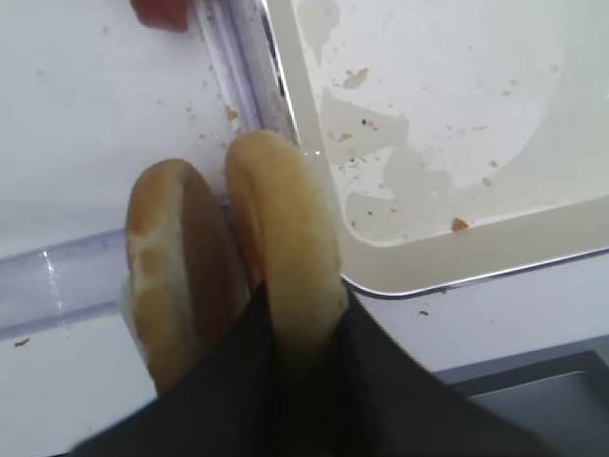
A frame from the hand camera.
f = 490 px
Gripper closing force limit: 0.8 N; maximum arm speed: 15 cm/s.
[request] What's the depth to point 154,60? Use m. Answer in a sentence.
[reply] It's 0.17 m away.
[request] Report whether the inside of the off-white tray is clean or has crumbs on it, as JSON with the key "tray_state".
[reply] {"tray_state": "has crumbs"}
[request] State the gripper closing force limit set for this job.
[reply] The gripper closing force limit is 0.8 N.
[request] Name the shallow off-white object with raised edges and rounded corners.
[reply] It is a tray.
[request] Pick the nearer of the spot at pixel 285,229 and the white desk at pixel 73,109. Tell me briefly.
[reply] The spot at pixel 285,229, by the look of it.
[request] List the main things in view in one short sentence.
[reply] In view are two brown-crusted pieces of bread, an off-white tray with crumbs, clear plastic strips, a white surface, part of a red object and a dark blurry shape at the bottom.
